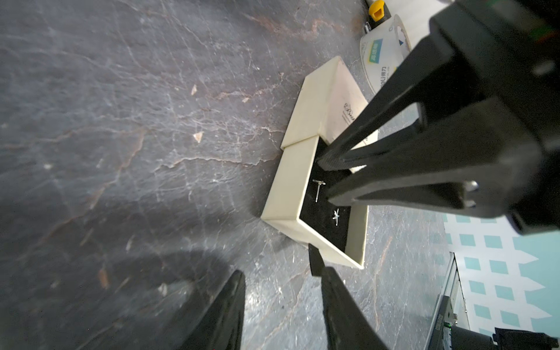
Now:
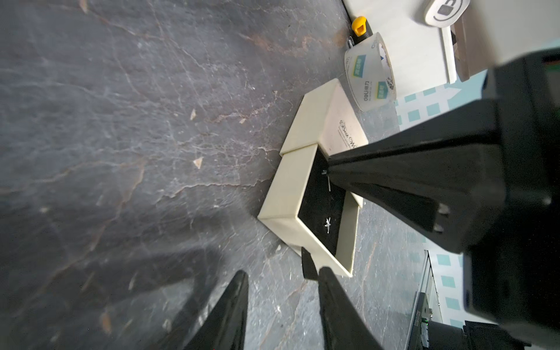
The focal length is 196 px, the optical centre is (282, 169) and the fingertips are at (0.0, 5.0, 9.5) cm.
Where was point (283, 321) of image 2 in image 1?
[284, 302]
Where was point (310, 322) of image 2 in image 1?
[314, 308]
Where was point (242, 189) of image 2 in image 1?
[244, 167]
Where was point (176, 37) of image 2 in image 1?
[179, 14]
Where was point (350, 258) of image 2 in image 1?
[361, 250]
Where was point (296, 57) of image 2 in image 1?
[305, 41]
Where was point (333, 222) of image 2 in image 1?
[342, 213]
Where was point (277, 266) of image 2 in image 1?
[279, 247]
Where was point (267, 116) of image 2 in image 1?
[272, 97]
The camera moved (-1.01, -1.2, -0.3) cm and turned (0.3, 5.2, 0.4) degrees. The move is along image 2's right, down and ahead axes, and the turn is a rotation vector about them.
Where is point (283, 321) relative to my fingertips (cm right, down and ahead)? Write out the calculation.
In image 1: (284, 302)
Lens distortion: small, but non-square pixels can throw off triangulation
Estimated depth ≈ 12.8 cm
Right of the camera ≈ 0.1 cm
Down from the camera ≈ 9.3 cm
Offset = (right, down, depth) - fingertips = (0.1, 9.3, 12.8) - (0.0, 5.0, 9.5) = (0.1, 4.3, 3.3) cm
Is that point where the fingertips would close? no
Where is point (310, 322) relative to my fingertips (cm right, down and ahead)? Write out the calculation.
In image 1: (314, 308)
Lens distortion: small
Corrected for the turn = (314, 308) rotated by (-0.3, -5.2, -0.4) degrees = (297, 308)
Shift in y = 308 - 322 = -14 px
Pixels from centre = 308 - 169 = 139 px
Depth = (focal length × move down - pixels from centre × move ahead) / shift = (196 × (-1.2) - 139 × (-0.3)) / (-14) = (-235.2 - (-41.7)) / (-14) = -193.5 / (-14) = 13.8 cm
Right of the camera ≈ 2.0 cm
Down from the camera ≈ 10.1 cm
Offset = (right, down, depth) - fingertips = (2.0, 10.1, 13.8) - (0.0, 5.0, 9.5) = (2.0, 5.1, 4.3) cm
Is that point where the fingertips would close? no
